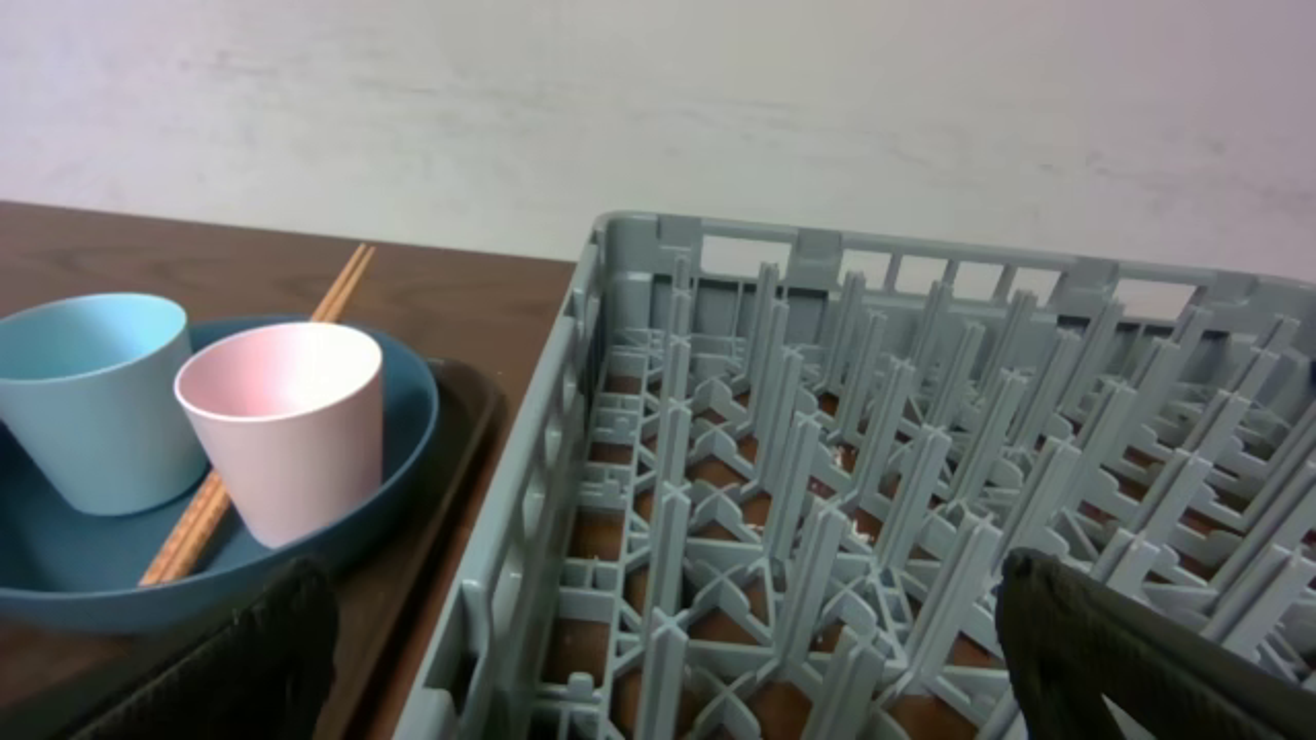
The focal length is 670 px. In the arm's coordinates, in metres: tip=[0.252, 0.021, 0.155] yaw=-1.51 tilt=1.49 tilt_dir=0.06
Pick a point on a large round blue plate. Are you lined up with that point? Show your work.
Large round blue plate: pixel (75, 556)
Spot straight below the gripper: below the image
Offset right in the image ≈ -0.244 m
Offset up in the image ≈ 0.141 m
Image right, in the arm's axes = (cos(yaw), sin(yaw)) = (cos(-1.51), sin(-1.51)) = (0.061, -0.998)
Image up, in the arm's axes = (-sin(yaw), cos(yaw)) = (0.998, 0.061)
Move = offset right · image right + offset up · image up = -0.244 · (0.061, -0.998) + 0.141 · (0.998, 0.061) = (0.126, 0.252) m
Target = tip + move = (0.252, 0.021) + (0.126, 0.252) = (0.378, 0.273) m
Length of the move = √(0.126² + 0.252²) = 0.282 m
Lined up (within 0.02 m)? 0.282 ≥ 0.02, so no
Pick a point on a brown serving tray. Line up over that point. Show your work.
Brown serving tray: pixel (48, 656)
Spot straight below the gripper: below the image
Offset right in the image ≈ -0.221 m
Offset up in the image ≈ 0.097 m
Image right, in the arm's axes = (cos(yaw), sin(yaw)) = (cos(-1.51), sin(-1.51)) = (0.061, -0.998)
Image up, in the arm's axes = (-sin(yaw), cos(yaw)) = (0.998, 0.061)
Move = offset right · image right + offset up · image up = -0.221 · (0.061, -0.998) + 0.097 · (0.998, 0.061) = (0.083, 0.226) m
Target = tip + move = (0.252, 0.021) + (0.083, 0.226) = (0.335, 0.247) m
Length of the move = √(0.083² + 0.226²) = 0.241 m
Lined up to begin with (within 0.02 m)? 0.241 ≥ 0.02, so no
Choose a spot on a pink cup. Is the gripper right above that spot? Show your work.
Pink cup: pixel (280, 389)
Spot straight below the gripper: below the image
Offset right in the image ≈ -0.167 m
Offset up in the image ≈ 0.192 m
Image right, in the arm's axes = (cos(yaw), sin(yaw)) = (cos(-1.51), sin(-1.51)) = (0.061, -0.998)
Image up, in the arm's axes = (-sin(yaw), cos(yaw)) = (0.998, 0.061)
Move = offset right · image right + offset up · image up = -0.167 · (0.061, -0.998) + 0.192 · (0.998, 0.061) = (0.181, 0.178) m
Target = tip + move = (0.252, 0.021) + (0.181, 0.178) = (0.433, 0.199) m
Length of the move = √(0.181² + 0.178²) = 0.254 m
Lined up (within 0.02 m)? 0.254 ≥ 0.02, so no
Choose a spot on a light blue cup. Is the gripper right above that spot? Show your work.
Light blue cup: pixel (93, 348)
Spot straight below the gripper: below the image
Offset right in the image ≈ -0.254 m
Offset up in the image ≈ 0.201 m
Image right, in the arm's axes = (cos(yaw), sin(yaw)) = (cos(-1.51), sin(-1.51)) = (0.061, -0.998)
Image up, in the arm's axes = (-sin(yaw), cos(yaw)) = (0.998, 0.061)
Move = offset right · image right + offset up · image up = -0.254 · (0.061, -0.998) + 0.201 · (0.998, 0.061) = (0.185, 0.266) m
Target = tip + move = (0.252, 0.021) + (0.185, 0.266) = (0.437, 0.287) m
Length of the move = √(0.185² + 0.266²) = 0.324 m
Lined up (within 0.02 m)? 0.324 ≥ 0.02, so no
